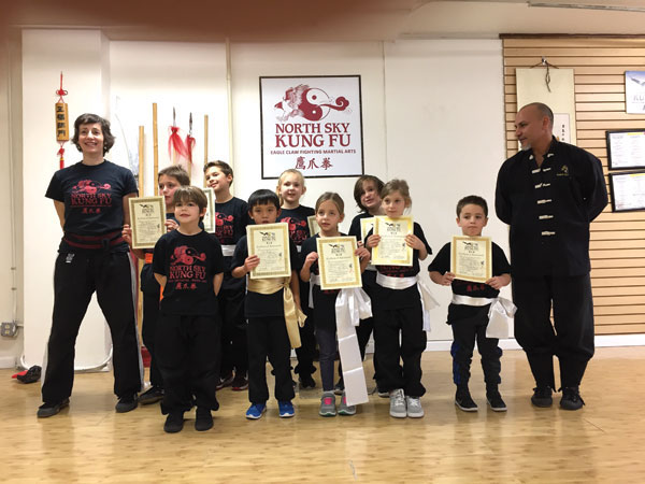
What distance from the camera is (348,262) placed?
305cm

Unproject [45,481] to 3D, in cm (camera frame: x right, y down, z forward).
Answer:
(-120, 104, 223)

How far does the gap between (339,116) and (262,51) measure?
964 millimetres

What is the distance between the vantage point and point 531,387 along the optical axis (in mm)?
3621

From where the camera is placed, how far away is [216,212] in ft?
12.0

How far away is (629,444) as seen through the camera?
2.54 meters

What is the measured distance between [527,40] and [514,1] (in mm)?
1781

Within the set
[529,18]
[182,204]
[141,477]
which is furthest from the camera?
[529,18]

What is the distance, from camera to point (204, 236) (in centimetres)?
299

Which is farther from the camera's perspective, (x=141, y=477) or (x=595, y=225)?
(x=595, y=225)

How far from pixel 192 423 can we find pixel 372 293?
4.32 feet

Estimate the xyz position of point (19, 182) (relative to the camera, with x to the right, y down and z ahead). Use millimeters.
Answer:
(-2763, -545, 4684)

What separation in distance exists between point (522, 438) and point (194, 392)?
71.4 inches

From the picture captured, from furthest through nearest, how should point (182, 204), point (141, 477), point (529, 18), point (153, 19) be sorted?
point (529, 18), point (182, 204), point (141, 477), point (153, 19)

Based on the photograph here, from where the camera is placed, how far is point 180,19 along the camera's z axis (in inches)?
16.5

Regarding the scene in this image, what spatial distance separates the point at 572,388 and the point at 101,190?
3.16 m

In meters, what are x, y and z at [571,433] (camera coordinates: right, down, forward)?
(1.31, 1.01, 2.70)

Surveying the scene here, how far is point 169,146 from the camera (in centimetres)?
482

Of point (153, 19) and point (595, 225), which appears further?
point (595, 225)

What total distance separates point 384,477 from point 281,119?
356 centimetres

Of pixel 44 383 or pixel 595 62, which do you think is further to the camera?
pixel 595 62

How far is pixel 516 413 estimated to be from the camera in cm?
306

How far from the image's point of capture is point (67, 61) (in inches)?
174
